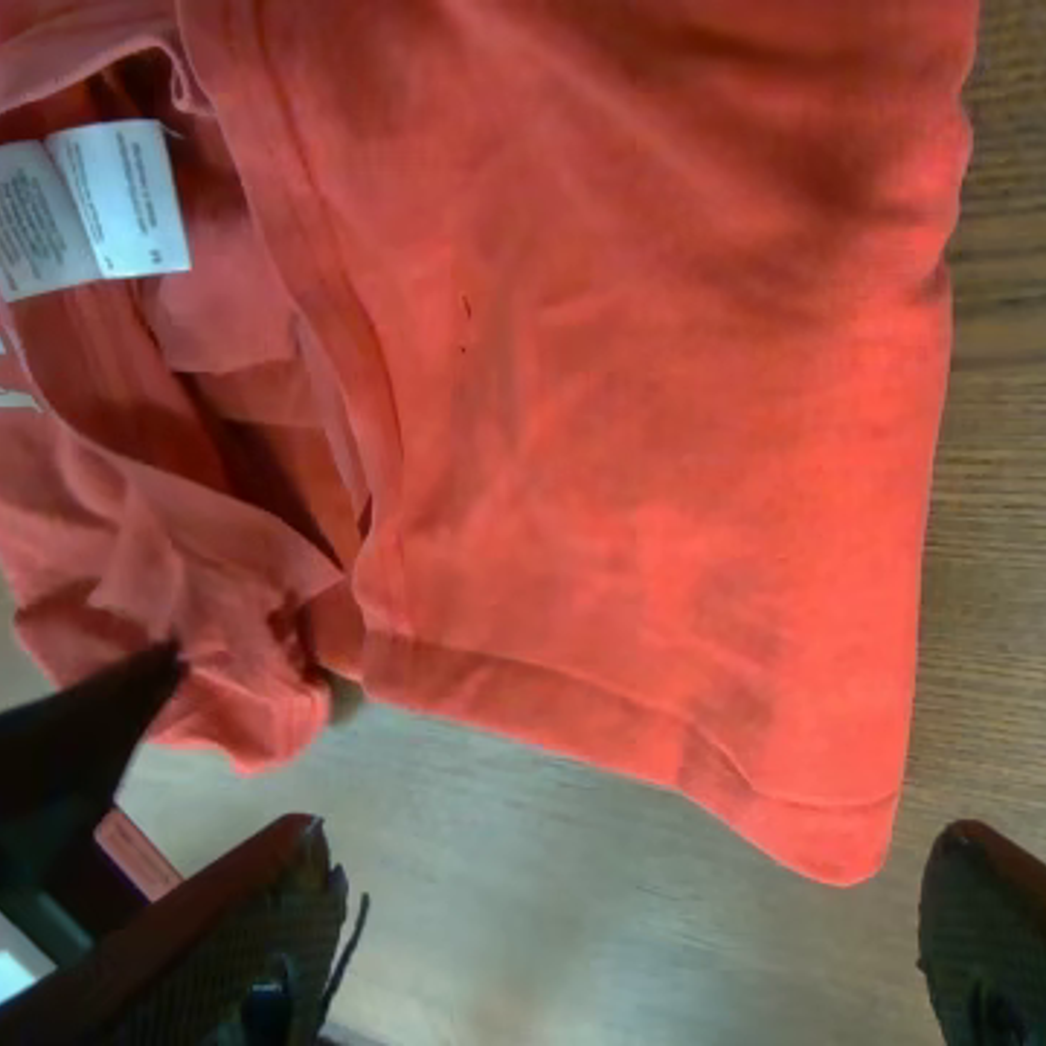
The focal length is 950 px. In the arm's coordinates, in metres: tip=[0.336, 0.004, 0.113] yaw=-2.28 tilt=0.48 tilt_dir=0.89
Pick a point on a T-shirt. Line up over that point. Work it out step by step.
T-shirt: at (483, 454)
Going straight down, the gripper lands at: (866, 523)
Offset right in the image ≈ -0.087 m
Offset up in the image ≈ -0.005 m (measured in the arm's xy plane; from this camera angle, the point appears above the landing spot)
Image right, in the arm's axes = (cos(yaw), sin(yaw)) = (cos(-2.28), sin(-2.28)) = (-0.651, -0.759)
Image up, in the arm's axes = (-sin(yaw), cos(yaw)) = (0.759, -0.651)
Move = offset right * image right + offset up * image up = -0.087 * (-0.651, -0.759) + (-0.005) * (0.759, -0.651) = (0.053, 0.069) m
New position = tip + move = (0.336, 0.004) + (0.053, 0.069) = (0.389, 0.073) m
Distance to move = sqrt(0.053^2 + 0.069^2) = 0.087 m
Already lined up (within 0.02 m)? 0.087 >= 0.02, so no
